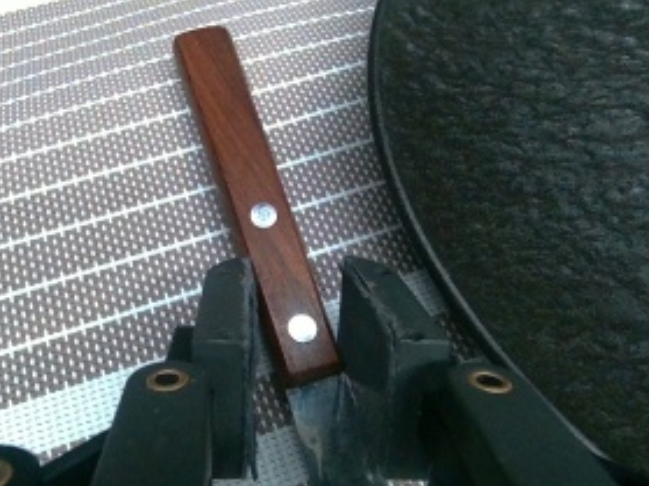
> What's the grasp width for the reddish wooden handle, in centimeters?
I'd say 1.1 centimeters.
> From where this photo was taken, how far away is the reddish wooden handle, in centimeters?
Depth: 11.9 centimeters.
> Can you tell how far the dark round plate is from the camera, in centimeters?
Looks like 12.3 centimeters.
